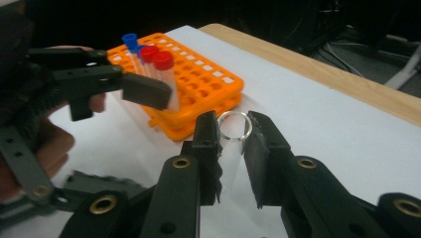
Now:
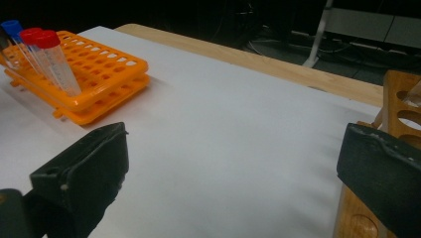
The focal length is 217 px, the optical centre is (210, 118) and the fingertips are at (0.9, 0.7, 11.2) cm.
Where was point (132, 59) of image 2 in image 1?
[229, 75]
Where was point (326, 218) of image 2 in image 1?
out of view
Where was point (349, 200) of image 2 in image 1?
out of view
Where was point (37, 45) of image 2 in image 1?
[154, 65]
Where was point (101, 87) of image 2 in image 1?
[200, 106]
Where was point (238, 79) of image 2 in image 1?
[341, 111]
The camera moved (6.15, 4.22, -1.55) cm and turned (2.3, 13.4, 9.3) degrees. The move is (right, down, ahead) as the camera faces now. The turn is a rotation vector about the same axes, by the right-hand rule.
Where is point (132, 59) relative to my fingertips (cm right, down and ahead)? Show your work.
Same point in image 1: (229, 75)
Lens distortion: small
Without the rotation = (229, 75) rotated by (-2.3, -13.4, -9.3) degrees = (172, 85)
Shift in x = 172 − 132 = 40 px
Pixels from centre = 172 − 210 = -38 px
Depth = (focal length × move right − pixels from centre × move ahead) / shift = (217 × 6.15 − (-38) × (-1.55)) / 40 = (1334.55 − 58.9) / 40 = 1275.65 / 40 = 31.9 cm
Right of the camera ≈ -11.5 cm
Down from the camera ≈ -8.8 cm
Offset = (right, down, depth) − fingertips = (-11.5, -8.8, 31.9) − (0.9, 0.7, 11.2) = (-12.4, -9.5, 20.7) cm
Would the fingertips close on that exact spot? no
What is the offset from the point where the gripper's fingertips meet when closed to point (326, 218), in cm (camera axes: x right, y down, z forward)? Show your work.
Same point in image 1: out of view, so can't triangulate
Depth ≈ 19.1 cm
Right of the camera = (x − centre x) × depth / focal length = (326 − 210) × 19.1 / 217 = 10.2 cm
Down from the camera = (y − centre y) × depth / focal length = (218 − 118) × 19.1 / 217 = 8.8 cm
Offset = (right, down, depth) − fingertips = (10.2, 8.8, 19.1) − (0.9, 0.7, 11.2) = (9.3, 8.1, 7.9) cm
Would the fingertips close on that exact spot? no
